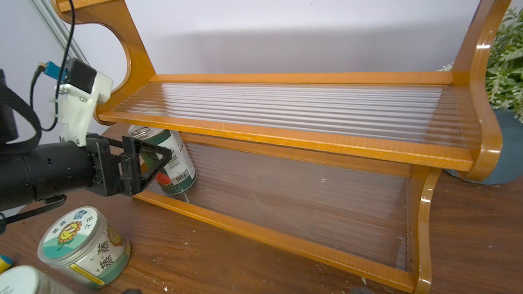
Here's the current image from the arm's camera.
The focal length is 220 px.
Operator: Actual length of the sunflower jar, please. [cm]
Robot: 11.5 cm
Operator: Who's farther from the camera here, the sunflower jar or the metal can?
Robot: the metal can
